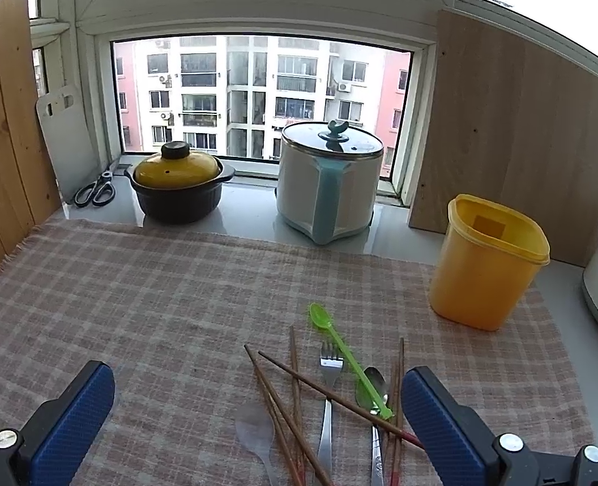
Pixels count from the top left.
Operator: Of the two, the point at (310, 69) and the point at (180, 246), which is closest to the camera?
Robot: The point at (180, 246).
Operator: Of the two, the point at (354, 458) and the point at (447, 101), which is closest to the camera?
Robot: The point at (354, 458).
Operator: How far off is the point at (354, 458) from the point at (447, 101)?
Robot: 21.7in.
